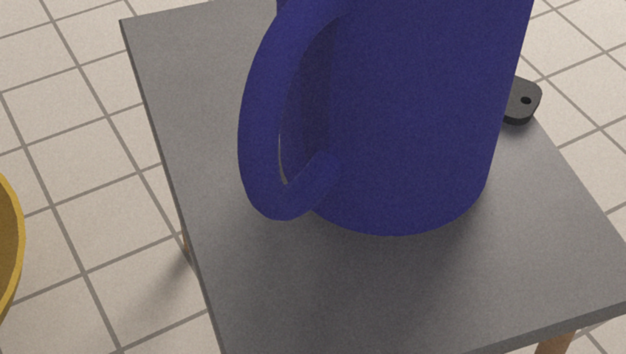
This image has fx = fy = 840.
Looking at the surface at (237, 19) and the mug at pixel (378, 109), the one further back is the surface at (237, 19).
Of the surface at (195, 0) and the surface at (190, 161), the one with the larger depth is the surface at (195, 0).
As the crow flies, the mug at pixel (378, 109) to the surface at (237, 19) is 12.7 cm.
The straight-line distance between the surface at (163, 316) and the surface at (190, 161) is 14.0 cm.
The image puts the surface at (433, 313) at a depth of 24.5 cm.
The surface at (46, 194) and the surface at (433, 313) are 27.0 cm apart.
From where the picture was taken, the surface at (46, 194) is about 44.6 cm away.
The distance between the lens and the surface at (163, 316) is 39.9 cm.
